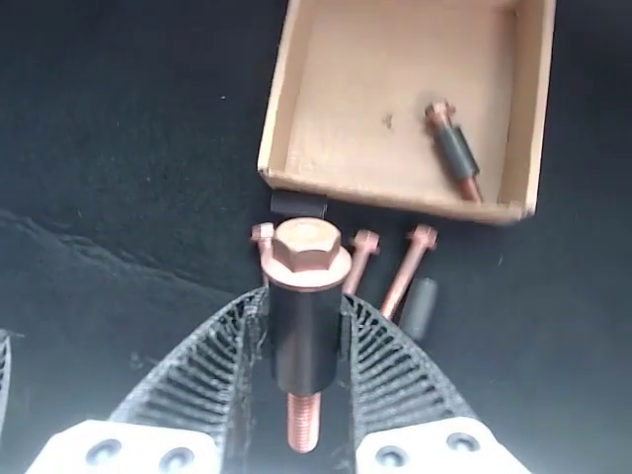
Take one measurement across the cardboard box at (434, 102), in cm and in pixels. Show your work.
Physical span ≈ 16.1 cm
Edge pixels: (272, 86), (545, 114)
Apparent span = √((545 − 272)² + (114 − 86)²) = 274 px
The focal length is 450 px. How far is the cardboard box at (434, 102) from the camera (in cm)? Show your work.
Distance from the camera = focal length × physical span ÷ apparent span = 450 × 16.1 ÷ 274 = 26.4 cm
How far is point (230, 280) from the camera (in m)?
0.30
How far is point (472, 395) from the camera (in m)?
0.27
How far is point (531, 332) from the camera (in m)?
0.28
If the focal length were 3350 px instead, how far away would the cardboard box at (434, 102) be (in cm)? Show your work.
Distance from the camera = focal length × physical span ÷ apparent span = 3350 × 16.1 ÷ 274 = 196.8 cm
